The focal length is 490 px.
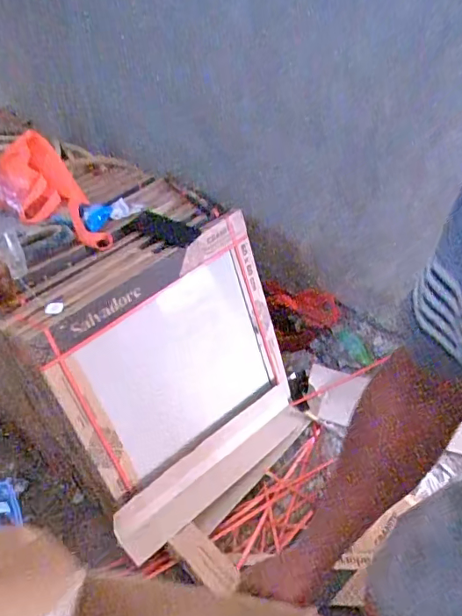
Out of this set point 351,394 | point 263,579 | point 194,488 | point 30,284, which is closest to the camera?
point 30,284

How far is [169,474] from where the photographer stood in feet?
3.643

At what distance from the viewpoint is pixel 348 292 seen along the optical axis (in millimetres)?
1448

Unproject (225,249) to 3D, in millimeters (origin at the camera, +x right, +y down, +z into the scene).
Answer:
(-13, -136, 1141)

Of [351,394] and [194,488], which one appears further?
[351,394]

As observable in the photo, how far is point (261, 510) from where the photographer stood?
1139 mm

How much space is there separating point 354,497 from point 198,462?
1.271 feet

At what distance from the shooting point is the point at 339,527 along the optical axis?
1.094 metres

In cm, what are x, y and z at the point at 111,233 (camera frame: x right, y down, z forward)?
(-25.7, -16.0, 106.2)

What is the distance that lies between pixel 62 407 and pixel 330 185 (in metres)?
0.827

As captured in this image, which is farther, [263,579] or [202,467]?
[202,467]

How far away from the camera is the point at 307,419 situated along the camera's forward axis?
4.328 ft

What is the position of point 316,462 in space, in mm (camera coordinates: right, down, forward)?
(212, 381, 1216)

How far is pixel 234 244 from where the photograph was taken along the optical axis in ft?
3.772

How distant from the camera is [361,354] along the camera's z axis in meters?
1.421

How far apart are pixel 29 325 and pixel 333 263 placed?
84.7 cm

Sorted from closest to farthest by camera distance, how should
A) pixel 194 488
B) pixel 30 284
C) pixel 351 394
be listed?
pixel 30 284, pixel 194 488, pixel 351 394

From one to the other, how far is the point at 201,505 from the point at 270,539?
0.179 meters

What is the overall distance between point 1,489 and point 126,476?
240mm

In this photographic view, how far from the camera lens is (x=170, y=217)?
1127mm

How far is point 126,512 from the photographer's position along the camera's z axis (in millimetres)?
1047

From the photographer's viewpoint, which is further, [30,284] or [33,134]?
[33,134]

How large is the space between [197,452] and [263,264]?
50.7cm
